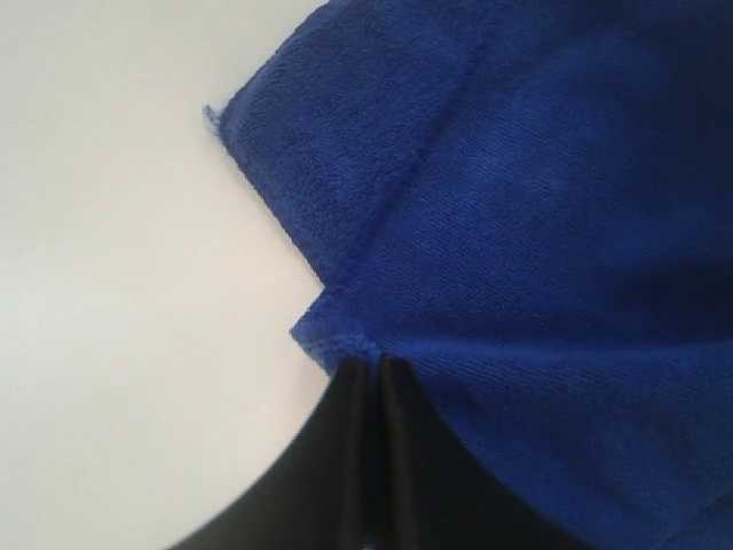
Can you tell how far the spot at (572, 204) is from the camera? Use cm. 17.4 cm
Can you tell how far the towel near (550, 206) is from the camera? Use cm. 17.5 cm
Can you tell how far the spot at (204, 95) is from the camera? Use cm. 20.9 cm
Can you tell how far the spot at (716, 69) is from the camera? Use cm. 17.0 cm
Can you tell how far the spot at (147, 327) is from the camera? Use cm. 20.6 cm
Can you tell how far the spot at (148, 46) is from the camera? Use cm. 21.7 cm
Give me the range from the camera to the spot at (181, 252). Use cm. 20.6 cm
